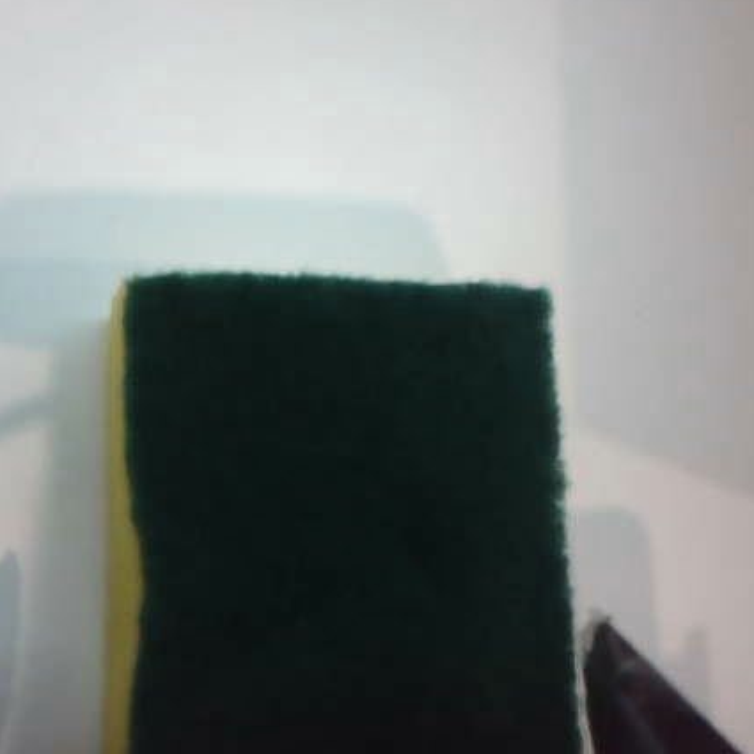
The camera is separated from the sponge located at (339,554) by 4.5 in.
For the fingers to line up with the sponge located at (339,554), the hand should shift 0.3 in to the right.
